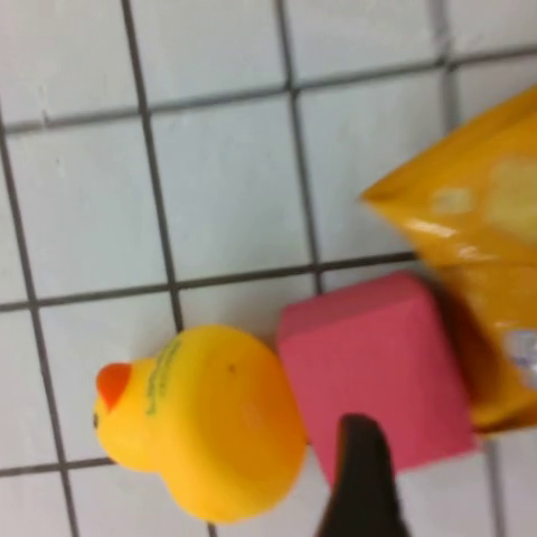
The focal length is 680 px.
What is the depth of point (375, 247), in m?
0.183
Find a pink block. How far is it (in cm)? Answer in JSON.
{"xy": [374, 368], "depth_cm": 15.5}
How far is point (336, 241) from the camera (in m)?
0.183
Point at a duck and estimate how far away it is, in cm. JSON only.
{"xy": [207, 421], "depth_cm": 15.2}
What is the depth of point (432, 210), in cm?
16.0
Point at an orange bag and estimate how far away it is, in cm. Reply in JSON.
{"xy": [520, 223], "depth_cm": 15.6}
